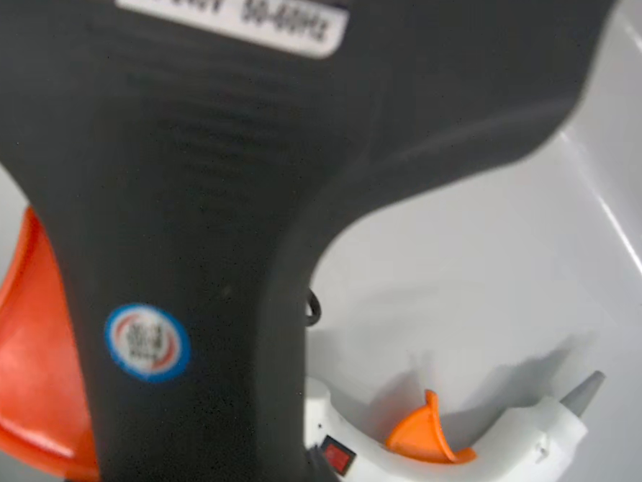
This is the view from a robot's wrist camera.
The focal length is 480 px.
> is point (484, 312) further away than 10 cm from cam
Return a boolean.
true
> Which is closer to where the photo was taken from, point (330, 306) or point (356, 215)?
point (356, 215)
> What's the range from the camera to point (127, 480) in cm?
about 6.9 cm
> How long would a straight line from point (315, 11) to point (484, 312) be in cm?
about 22.4 cm
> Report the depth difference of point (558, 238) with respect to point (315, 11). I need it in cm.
about 21.2 cm
